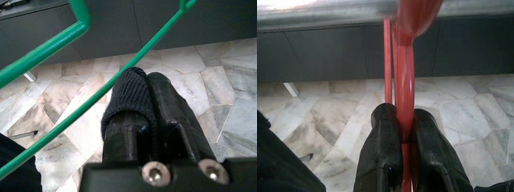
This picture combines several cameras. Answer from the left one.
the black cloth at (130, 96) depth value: 6.7 centimetres
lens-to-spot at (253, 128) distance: 69.8 centimetres
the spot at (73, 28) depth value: 7.1 centimetres
